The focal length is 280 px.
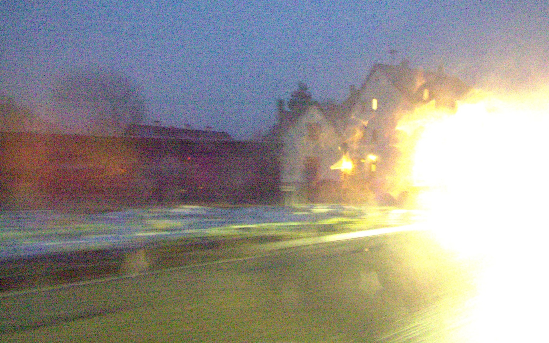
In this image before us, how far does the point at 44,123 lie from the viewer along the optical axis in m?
75.8

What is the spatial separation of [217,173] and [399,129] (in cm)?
2066

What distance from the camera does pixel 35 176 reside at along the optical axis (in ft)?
73.0

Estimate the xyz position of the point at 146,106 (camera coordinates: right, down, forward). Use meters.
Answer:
(-14.46, -7.15, 31.36)

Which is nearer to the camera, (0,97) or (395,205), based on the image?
(395,205)

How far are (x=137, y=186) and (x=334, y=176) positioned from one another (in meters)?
17.7

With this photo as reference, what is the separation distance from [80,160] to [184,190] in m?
9.17

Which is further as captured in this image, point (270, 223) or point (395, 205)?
point (395, 205)

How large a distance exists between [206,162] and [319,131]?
10.9m

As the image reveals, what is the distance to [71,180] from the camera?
78.4 ft

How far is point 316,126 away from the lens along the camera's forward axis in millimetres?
26813

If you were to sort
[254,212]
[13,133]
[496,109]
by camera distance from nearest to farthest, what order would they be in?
[254,212], [13,133], [496,109]

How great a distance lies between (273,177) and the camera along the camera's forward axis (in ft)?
86.2

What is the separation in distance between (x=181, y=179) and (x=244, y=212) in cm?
1476

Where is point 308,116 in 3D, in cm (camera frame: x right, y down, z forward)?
(306, -513, 2653)

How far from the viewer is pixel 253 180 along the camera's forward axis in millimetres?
25702

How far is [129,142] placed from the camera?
2272cm

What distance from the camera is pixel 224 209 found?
11.6 metres

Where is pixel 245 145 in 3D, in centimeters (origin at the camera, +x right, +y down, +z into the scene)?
(-278, -241, 2533)

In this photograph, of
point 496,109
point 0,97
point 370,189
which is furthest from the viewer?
point 0,97

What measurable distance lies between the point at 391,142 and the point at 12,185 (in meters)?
35.2

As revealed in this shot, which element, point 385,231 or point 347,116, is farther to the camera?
point 347,116

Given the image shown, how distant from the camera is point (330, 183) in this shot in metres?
25.8
